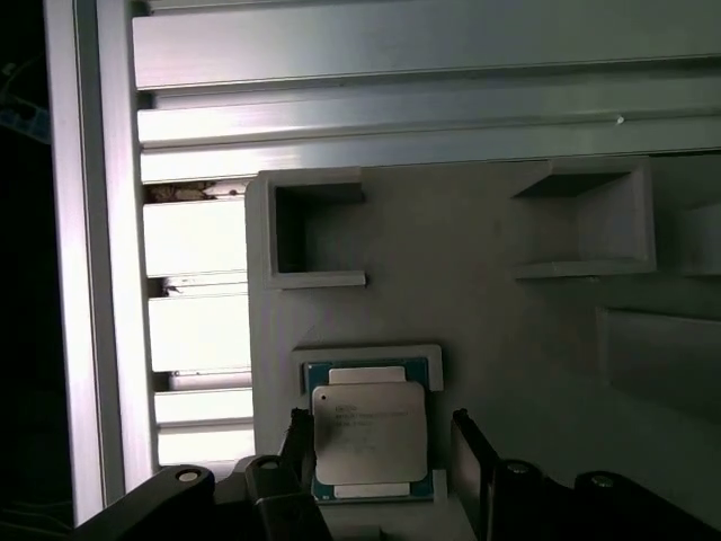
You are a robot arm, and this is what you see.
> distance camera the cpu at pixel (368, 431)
16.5 centimeters.
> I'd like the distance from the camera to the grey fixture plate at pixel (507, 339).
18.0 centimeters.
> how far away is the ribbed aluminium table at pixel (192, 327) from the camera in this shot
18.8 centimeters.
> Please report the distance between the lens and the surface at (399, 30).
18.7 centimeters.
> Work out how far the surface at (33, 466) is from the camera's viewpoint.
102.3 centimeters.
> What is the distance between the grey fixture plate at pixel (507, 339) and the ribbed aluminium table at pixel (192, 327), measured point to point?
13.0 centimeters.
